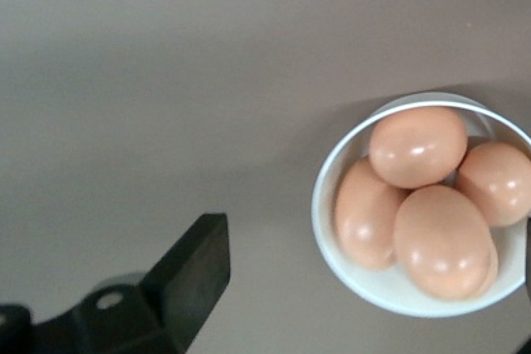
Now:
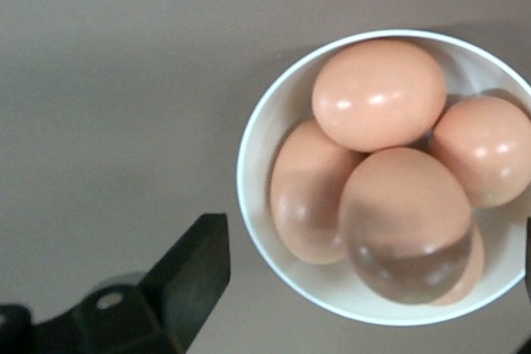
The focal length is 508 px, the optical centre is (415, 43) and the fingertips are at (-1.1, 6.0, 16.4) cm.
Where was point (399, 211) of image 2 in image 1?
[437, 235]
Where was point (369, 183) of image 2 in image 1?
[414, 214]
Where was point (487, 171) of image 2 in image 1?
[499, 201]
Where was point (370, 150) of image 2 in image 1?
[413, 188]
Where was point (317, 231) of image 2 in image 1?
[373, 246]
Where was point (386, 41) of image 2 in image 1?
[423, 108]
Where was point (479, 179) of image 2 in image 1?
[493, 207]
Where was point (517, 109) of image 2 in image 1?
[521, 153]
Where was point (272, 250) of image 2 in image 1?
[338, 259]
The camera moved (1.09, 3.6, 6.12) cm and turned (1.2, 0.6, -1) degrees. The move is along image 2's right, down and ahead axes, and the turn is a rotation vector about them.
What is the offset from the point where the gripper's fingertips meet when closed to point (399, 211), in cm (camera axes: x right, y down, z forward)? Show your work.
Match in image 1: (437, 235)
Lens distortion: small
Corrected for the turn = (437, 235) rotated by (-1.2, -0.6, 1) degrees = (428, 247)
Parallax in y = 247 - 211 = 36 px
Pixels from centre = 247 - 43 = 204 px
Depth = (focal length * move down - pixels from centre * move ahead) / parallax = (508 * 3.6 - 204 * 6.12) / 36 = (1828.8 - 1248.48) / 36 = 580.32 / 36 = 16.1 cm
Right of the camera = (x - centre x) * depth / focal length = (399 - 415) * 16.1 / 508 = -0.5 cm
Down from the camera = (y - centre y) * depth / focal length = (211 - 43) * 16.1 / 508 = 5.3 cm
From the fingertips = (right, down, depth) - fingertips = (-0.5, 5.3, 16.1) - (-1.1, 6.0, 16.4) = (0.6, -0.7, -0.3) cm
Would the fingertips close on that exact spot? yes
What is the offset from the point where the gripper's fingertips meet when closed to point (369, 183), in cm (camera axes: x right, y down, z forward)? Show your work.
Match in image 1: (414, 214)
Lens distortion: small
Corrected for the turn = (414, 214) rotated by (-1.2, -0.6, 1) degrees = (406, 226)
Parallax in y = 226 - 183 = 43 px
Pixels from centre = 226 - 43 = 183 px
Depth = (focal length * move down - pixels from centre * move ahead) / parallax = (508 * 3.6 - 183 * 6.12) / 43 = (1828.8 - 1119.96) / 43 = 708.84 / 43 = 16.5 cm
Right of the camera = (x - centre x) * depth / focal length = (369 - 415) * 16.5 / 508 = -1.5 cm
Down from the camera = (y - centre y) * depth / focal length = (183 - 43) * 16.5 / 508 = 4.5 cm
From the fingertips = (right, down, depth) - fingertips = (-1.5, 4.5, 16.5) - (-1.1, 6.0, 16.4) = (-0.4, -1.5, 0.1) cm
Would the fingertips close on that exact spot? maybe
